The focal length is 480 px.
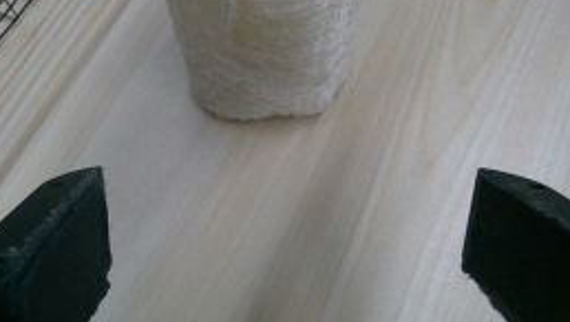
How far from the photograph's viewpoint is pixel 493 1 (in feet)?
0.696

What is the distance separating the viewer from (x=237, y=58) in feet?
0.465

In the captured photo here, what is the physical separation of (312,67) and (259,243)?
64 mm

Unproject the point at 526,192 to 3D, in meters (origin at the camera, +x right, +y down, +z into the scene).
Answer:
(0.042, 0.006, 0.088)

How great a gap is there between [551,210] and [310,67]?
8.2cm

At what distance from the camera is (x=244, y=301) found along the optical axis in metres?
0.160

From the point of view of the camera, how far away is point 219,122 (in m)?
0.183

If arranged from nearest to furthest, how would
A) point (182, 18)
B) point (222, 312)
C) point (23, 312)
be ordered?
point (23, 312) → point (182, 18) → point (222, 312)

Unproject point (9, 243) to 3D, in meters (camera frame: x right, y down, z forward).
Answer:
(-0.040, 0.012, 0.065)

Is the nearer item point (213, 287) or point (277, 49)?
point (277, 49)

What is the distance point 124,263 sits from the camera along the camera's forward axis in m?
0.161

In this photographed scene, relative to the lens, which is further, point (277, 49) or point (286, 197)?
point (286, 197)

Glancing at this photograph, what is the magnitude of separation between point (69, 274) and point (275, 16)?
0.078 m

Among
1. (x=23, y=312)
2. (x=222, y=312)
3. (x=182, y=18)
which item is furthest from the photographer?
(x=222, y=312)

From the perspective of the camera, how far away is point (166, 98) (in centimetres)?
18.5

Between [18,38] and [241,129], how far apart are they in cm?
10.2

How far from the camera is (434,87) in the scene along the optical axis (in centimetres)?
19.5

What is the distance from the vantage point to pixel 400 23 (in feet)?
0.674

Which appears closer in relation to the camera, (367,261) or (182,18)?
(182,18)

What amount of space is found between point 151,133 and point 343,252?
3.29 inches

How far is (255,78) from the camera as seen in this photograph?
0.492 feet

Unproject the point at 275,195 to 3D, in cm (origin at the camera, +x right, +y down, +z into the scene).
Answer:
(-0.4, 1.2, 17.4)

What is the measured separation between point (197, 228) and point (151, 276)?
2.3 cm
